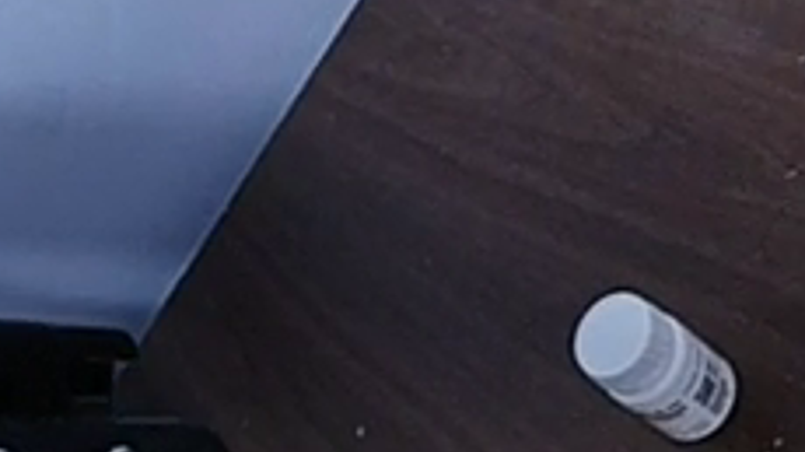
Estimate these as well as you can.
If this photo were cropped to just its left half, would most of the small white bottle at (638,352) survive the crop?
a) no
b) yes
a

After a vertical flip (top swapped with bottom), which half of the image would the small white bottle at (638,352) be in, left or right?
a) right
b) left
a

